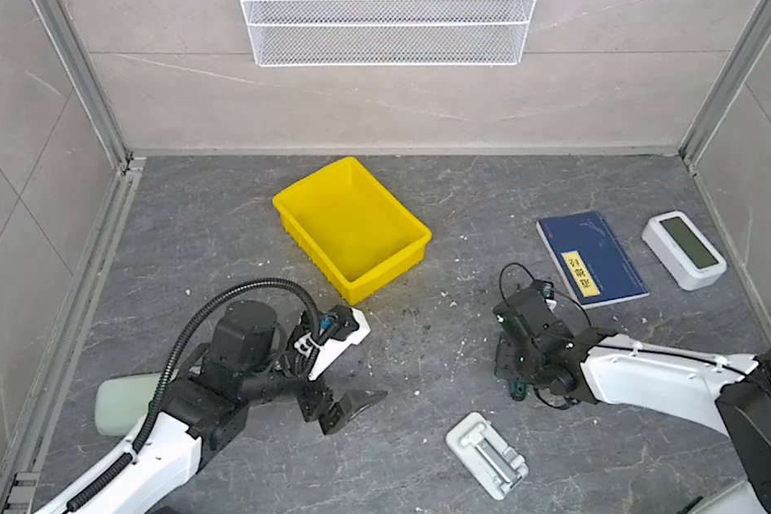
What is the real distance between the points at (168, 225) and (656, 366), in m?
0.867
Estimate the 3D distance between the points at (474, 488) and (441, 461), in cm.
5.7
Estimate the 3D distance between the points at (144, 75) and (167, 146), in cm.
18.5
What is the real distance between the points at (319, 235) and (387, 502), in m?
0.470
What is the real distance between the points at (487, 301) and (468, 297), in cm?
3.2
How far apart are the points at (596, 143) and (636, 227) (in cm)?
23.0
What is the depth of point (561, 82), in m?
1.156
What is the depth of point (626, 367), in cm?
60.2
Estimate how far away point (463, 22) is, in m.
0.962
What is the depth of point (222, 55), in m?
1.087
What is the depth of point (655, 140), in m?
1.272
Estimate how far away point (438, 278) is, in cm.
104.6
